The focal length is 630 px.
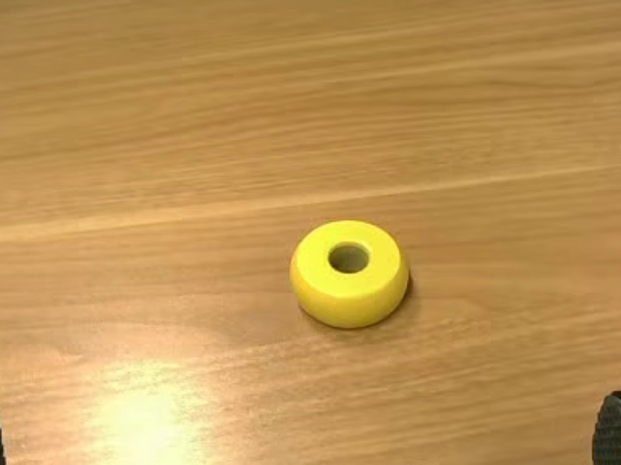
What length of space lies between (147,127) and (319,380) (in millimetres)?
197

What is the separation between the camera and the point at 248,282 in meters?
0.28

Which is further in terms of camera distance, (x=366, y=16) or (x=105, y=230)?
(x=366, y=16)

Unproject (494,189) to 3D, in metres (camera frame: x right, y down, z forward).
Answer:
(0.090, -0.021, 0.312)

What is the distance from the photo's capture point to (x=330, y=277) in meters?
0.25

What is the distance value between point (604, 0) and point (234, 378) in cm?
38.3

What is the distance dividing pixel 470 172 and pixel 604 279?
0.08 meters

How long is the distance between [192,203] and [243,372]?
4.09 inches

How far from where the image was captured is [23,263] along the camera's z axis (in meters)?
0.29

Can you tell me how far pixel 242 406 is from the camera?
0.23m

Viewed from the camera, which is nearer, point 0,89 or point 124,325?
point 124,325

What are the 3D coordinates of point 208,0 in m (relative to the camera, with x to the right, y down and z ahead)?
(-0.080, -0.180, 0.481)

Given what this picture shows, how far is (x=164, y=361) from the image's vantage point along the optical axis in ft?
0.82

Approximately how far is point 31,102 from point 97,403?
23.4 cm

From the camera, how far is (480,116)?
0.36 m

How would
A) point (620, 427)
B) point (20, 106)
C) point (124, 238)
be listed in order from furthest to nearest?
point (20, 106), point (124, 238), point (620, 427)

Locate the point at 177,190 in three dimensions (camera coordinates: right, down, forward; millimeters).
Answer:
(-69, -22, 323)

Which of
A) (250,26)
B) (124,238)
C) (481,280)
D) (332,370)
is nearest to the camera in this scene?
(332,370)

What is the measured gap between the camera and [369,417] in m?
0.23

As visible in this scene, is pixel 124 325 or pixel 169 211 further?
pixel 169 211

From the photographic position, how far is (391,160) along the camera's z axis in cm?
33.1

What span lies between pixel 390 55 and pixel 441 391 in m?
0.24

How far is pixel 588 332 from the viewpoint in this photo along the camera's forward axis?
0.822 ft
